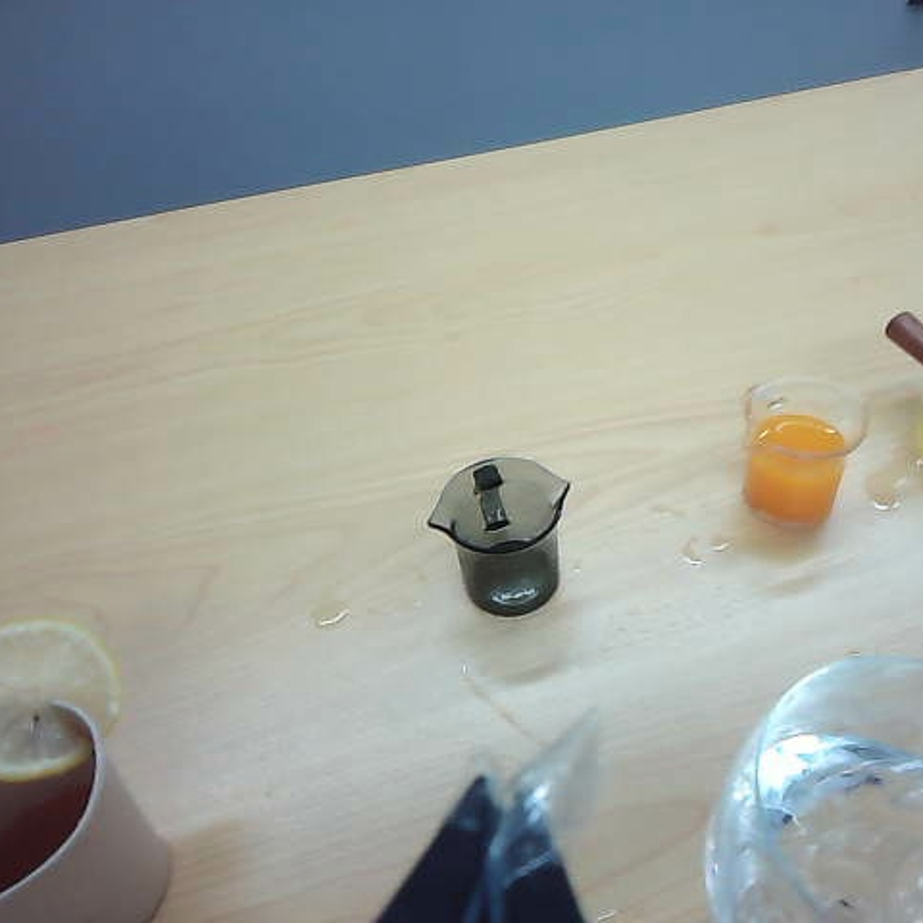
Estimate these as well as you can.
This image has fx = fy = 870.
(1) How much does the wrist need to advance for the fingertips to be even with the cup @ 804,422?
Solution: 36.3 cm
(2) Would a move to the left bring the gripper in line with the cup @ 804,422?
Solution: no
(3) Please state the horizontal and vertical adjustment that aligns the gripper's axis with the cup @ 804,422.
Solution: 12.6 cm right, 13.1 cm down
